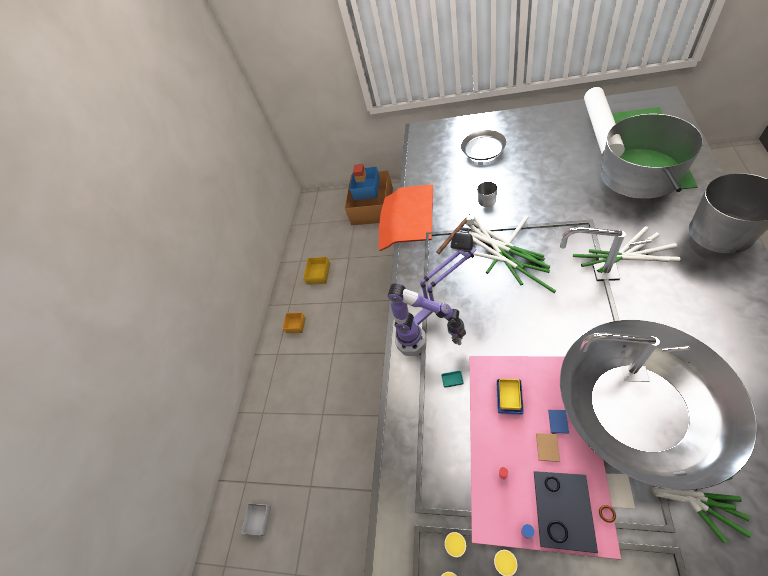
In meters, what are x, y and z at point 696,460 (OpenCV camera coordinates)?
(1.091, 0.602, 1.416)

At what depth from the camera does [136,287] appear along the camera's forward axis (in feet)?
6.898

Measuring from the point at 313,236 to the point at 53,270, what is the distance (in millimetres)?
2222

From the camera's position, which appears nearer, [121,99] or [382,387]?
[382,387]

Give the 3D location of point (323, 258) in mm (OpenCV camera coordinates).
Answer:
(-518, -253, 3474)

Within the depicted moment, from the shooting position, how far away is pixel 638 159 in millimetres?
2272

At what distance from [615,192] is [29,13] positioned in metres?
2.809

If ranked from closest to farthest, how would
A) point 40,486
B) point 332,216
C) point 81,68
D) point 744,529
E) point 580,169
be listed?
1. point 744,529
2. point 40,486
3. point 81,68
4. point 580,169
5. point 332,216

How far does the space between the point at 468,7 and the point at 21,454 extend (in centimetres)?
334.3

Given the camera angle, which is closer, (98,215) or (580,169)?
(98,215)

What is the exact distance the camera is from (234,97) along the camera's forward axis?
3.068m

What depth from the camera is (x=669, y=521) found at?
4.456 feet

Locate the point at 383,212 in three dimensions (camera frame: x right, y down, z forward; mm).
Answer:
(-3, -469, 2518)

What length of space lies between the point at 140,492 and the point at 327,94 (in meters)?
2.983

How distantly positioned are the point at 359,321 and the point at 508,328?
146.4cm

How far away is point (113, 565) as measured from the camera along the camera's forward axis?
6.230 ft

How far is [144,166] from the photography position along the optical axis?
2.192m

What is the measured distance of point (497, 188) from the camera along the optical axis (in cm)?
239.0

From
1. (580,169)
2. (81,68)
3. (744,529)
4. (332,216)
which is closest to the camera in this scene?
(744,529)

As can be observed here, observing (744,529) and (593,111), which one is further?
(593,111)

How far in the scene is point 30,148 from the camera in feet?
5.342

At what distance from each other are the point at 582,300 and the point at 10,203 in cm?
240.1

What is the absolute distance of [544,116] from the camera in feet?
8.717
